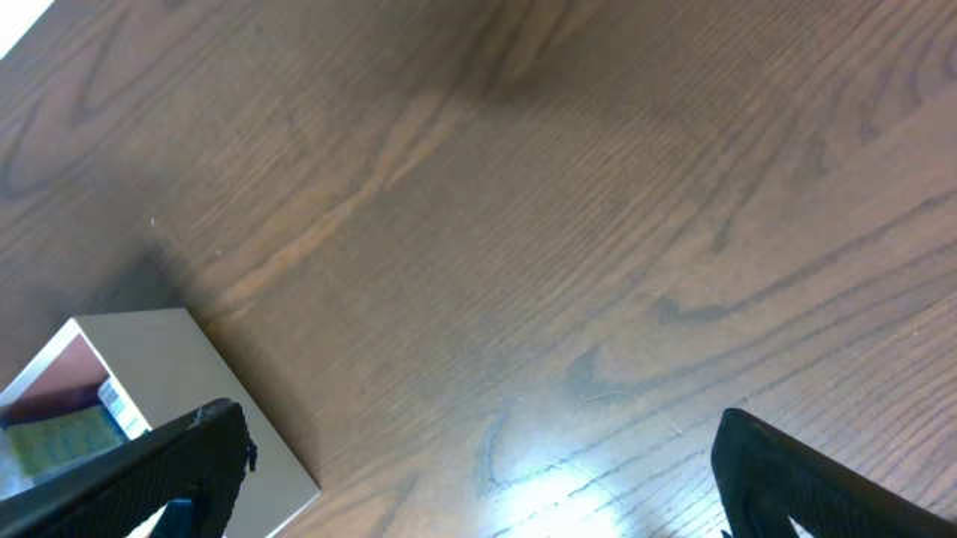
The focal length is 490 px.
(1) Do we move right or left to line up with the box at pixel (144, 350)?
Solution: left
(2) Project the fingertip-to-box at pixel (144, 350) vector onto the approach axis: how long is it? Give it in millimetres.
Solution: 206
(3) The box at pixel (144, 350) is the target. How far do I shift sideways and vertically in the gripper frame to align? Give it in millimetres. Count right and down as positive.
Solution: [-230, 120]
